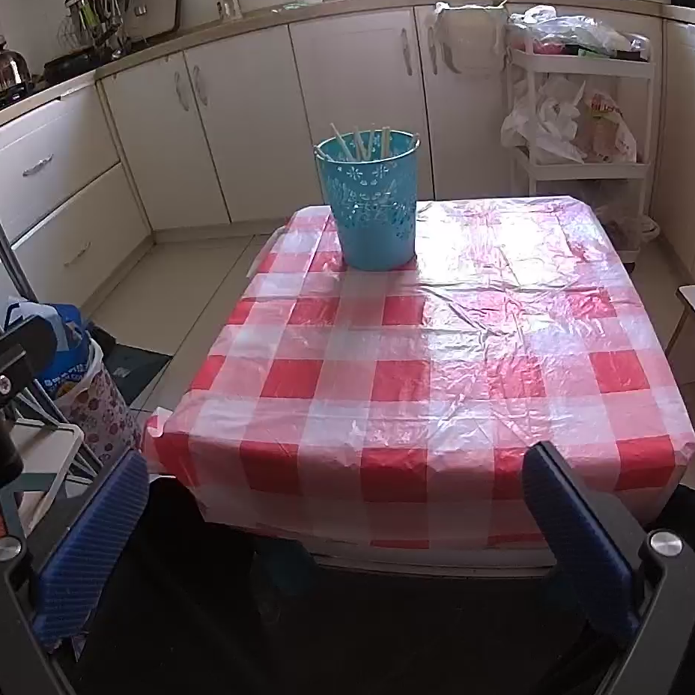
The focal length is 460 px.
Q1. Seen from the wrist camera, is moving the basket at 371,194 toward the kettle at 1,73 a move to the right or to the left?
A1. left

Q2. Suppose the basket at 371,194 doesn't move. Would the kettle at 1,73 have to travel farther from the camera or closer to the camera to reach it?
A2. closer

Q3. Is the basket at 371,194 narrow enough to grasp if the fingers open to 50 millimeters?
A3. No.

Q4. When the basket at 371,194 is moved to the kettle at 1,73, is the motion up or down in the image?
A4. up

